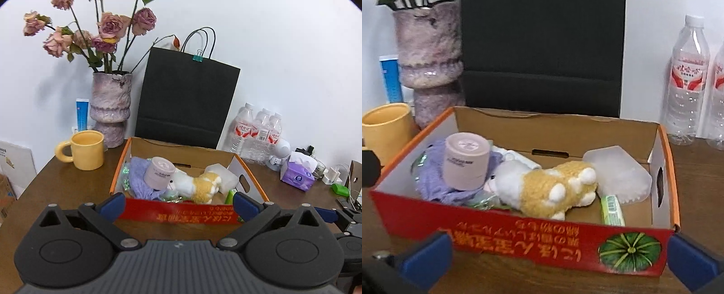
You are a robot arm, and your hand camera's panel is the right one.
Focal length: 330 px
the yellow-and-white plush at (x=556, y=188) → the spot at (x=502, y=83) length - 0.231 m
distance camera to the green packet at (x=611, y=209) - 0.337 m
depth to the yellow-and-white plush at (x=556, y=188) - 0.354 m
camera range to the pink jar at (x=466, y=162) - 0.372 m
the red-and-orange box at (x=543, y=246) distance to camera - 0.312 m
